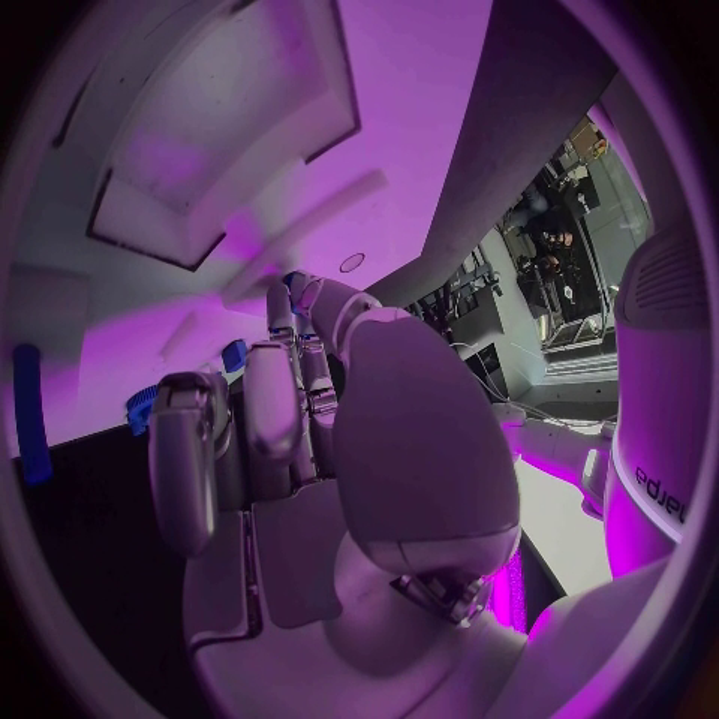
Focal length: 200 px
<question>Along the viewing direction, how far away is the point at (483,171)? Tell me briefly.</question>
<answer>Along the camera's viewing axis, the point at (483,171) is 4.8 in out.</answer>
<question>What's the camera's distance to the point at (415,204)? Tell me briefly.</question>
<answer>From the lens, the point at (415,204) is about 5.1 in away.</answer>
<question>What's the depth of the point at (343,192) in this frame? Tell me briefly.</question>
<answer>The camera sees the point at (343,192) at a depth of 3.4 in.</answer>
